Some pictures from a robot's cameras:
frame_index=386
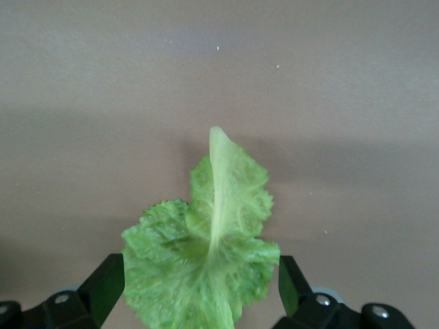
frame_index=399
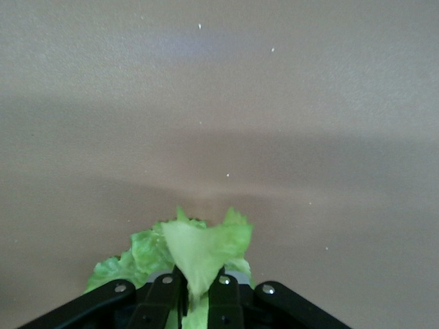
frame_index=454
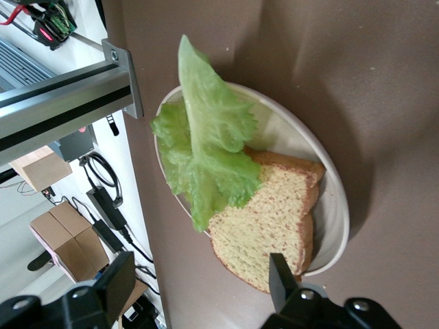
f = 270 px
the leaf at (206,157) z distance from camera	0.19 m
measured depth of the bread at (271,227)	0.22 m
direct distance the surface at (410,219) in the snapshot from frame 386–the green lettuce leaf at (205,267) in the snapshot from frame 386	0.16 m
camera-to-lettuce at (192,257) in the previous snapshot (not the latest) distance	0.13 m
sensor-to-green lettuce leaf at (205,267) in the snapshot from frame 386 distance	0.18 m
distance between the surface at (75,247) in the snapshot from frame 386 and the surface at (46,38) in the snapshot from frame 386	0.14 m
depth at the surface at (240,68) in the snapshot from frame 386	0.17 m
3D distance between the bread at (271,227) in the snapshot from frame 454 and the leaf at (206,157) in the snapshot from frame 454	0.08 m
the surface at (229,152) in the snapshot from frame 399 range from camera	0.15 m
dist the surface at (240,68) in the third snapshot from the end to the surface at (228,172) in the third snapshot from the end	0.07 m
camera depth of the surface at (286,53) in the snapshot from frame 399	0.14 m
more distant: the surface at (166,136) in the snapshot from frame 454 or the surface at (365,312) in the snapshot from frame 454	the surface at (166,136) in the snapshot from frame 454
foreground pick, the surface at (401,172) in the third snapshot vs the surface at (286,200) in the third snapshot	the surface at (401,172) in the third snapshot
